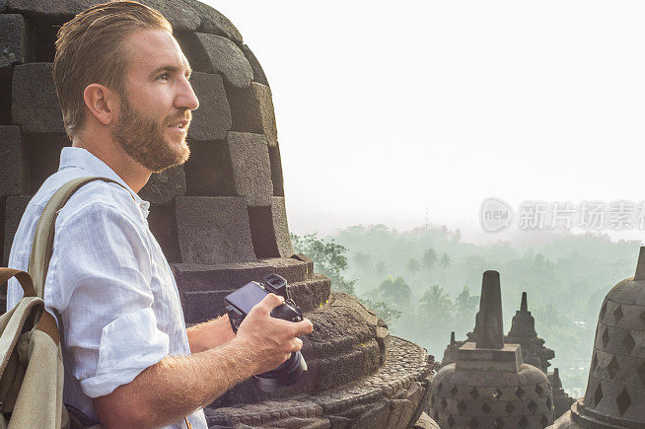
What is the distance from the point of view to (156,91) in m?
1.64

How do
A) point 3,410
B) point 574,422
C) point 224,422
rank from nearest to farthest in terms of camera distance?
point 3,410, point 224,422, point 574,422

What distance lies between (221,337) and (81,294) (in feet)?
1.96

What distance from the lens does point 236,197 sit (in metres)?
4.05

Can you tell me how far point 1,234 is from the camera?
379 centimetres

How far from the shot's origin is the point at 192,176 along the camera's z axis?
13.1ft

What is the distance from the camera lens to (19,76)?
3745 millimetres

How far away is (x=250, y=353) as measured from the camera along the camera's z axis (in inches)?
61.8

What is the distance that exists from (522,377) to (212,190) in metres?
7.68

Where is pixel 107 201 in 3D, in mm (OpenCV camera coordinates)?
(-418, -25, 1457)

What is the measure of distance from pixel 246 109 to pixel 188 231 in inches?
34.3

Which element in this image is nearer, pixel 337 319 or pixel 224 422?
pixel 224 422

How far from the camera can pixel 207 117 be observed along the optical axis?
3.99 m

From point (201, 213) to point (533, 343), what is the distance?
40.2ft

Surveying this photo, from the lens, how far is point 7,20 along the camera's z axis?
382cm

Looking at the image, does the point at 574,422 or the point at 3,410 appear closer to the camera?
the point at 3,410

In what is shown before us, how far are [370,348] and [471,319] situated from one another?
227 ft

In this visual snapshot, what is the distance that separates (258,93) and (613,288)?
186 inches

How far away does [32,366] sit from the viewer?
1319mm

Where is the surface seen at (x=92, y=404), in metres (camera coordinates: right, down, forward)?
(-0.45, 0.37, 1.46)

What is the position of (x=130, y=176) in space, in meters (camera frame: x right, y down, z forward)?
(-0.44, -0.09, 1.71)

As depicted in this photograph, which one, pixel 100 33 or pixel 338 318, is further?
pixel 338 318

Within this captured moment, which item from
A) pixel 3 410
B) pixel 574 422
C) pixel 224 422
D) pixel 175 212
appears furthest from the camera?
pixel 574 422
